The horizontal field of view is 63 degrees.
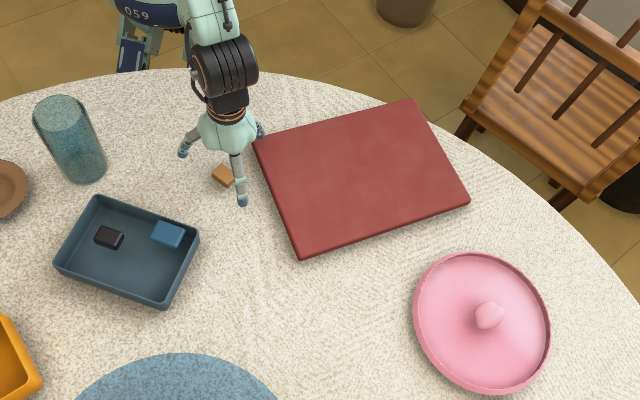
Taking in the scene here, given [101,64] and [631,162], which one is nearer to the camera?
[631,162]

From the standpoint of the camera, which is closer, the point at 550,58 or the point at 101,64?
the point at 550,58

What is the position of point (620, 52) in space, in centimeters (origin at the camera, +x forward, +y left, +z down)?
(111.4, -64.6, -31.7)

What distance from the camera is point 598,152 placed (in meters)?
1.488

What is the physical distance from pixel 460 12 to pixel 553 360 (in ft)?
6.330

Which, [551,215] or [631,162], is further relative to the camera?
[631,162]

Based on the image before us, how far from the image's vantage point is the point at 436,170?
1016 millimetres

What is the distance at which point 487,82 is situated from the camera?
4.582ft

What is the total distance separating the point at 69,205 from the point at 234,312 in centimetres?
34.7

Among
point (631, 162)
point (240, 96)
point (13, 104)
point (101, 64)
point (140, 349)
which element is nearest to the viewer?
point (240, 96)

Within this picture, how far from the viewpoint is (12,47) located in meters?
1.988

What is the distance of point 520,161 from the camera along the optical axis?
2071 mm

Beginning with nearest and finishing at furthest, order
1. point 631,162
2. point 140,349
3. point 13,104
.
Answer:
1. point 140,349
2. point 13,104
3. point 631,162

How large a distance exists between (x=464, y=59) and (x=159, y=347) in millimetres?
1918

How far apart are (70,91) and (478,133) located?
1.577 meters

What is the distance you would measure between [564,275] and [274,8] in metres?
1.754

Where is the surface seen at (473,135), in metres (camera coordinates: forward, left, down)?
(2.098, -0.622, -0.261)

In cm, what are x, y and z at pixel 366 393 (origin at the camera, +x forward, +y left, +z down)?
(82.8, -7.4, 30.9)

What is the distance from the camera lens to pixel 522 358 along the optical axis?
2.898 ft

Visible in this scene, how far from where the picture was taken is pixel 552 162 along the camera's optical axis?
4.755 feet

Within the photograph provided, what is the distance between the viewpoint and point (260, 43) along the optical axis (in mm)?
2167

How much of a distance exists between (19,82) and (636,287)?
2.387 metres

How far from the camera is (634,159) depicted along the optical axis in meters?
1.249
